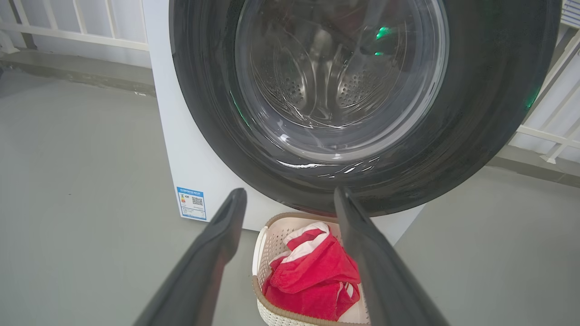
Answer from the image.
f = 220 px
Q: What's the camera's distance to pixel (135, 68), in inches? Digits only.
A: 46.8
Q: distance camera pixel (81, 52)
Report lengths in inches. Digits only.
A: 45.0
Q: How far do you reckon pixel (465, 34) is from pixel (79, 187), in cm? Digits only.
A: 98.6
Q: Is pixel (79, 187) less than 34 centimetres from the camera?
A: no
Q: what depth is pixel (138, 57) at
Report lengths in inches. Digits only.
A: 45.0
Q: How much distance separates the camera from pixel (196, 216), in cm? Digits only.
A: 59.5
